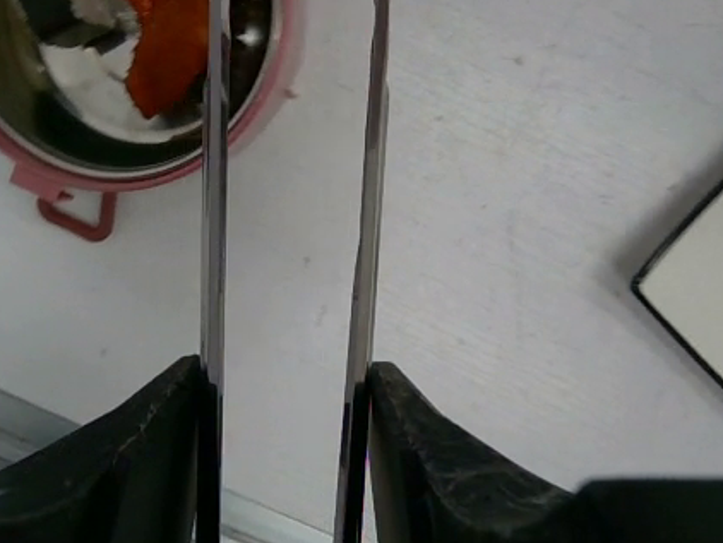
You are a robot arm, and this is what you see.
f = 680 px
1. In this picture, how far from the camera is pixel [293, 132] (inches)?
Approx. 12.7 inches.
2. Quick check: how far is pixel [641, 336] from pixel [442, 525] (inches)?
Approx. 11.9 inches.
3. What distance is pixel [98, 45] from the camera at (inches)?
Approx. 12.0 inches.
